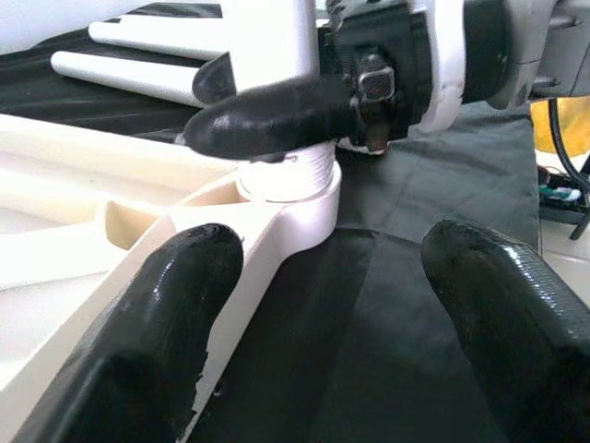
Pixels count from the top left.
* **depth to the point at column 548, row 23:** 13.6 cm.
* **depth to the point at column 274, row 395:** 15.8 cm.
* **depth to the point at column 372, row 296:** 19.6 cm.
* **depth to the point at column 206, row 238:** 8.4 cm.
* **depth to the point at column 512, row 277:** 6.8 cm.
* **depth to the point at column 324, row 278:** 20.7 cm.
